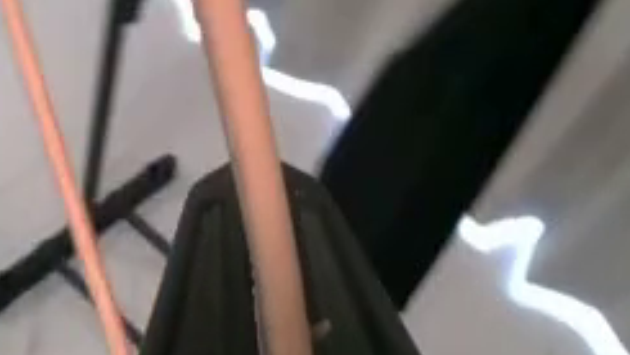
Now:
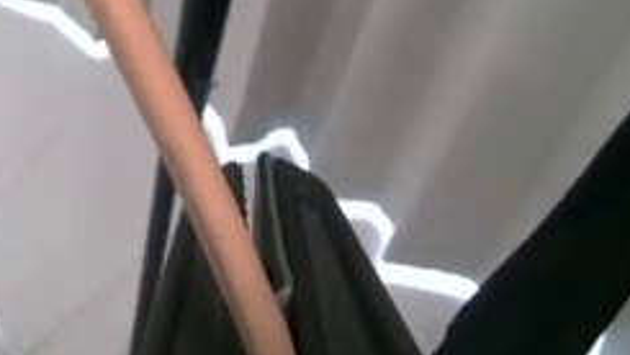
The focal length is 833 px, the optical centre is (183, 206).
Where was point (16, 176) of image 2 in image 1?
out of view
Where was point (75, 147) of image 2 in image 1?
[44, 10]
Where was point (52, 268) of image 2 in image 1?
[13, 123]
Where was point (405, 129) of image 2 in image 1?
[363, 6]
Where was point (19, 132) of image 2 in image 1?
out of view
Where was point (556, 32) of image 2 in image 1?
out of view
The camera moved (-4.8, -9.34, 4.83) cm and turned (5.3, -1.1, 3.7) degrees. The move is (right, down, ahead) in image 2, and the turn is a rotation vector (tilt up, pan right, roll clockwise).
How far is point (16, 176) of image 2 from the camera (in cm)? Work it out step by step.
Same point in image 1: out of view, so can't triangulate
Depth: about 144.7 cm
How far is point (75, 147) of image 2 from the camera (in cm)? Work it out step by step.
Same point in image 1: (44, 10)
Lens distortion: small
With the camera's turn undone = (44, 10) rotated by (-5.3, 1.1, -3.7) degrees = (53, 99)
Parallax in y = 99 - 147 = -48 px
Pixels from centre = 99 - 206 = -107 px
Depth = (focal length * move down - pixels from centre * move ahead) / parallax = (833 * (-9.34) - (-107) * 4.83) / (-48) = (-7780.22 - (-516.81)) / (-48) = -7263.41 / (-48) = 151.3 cm
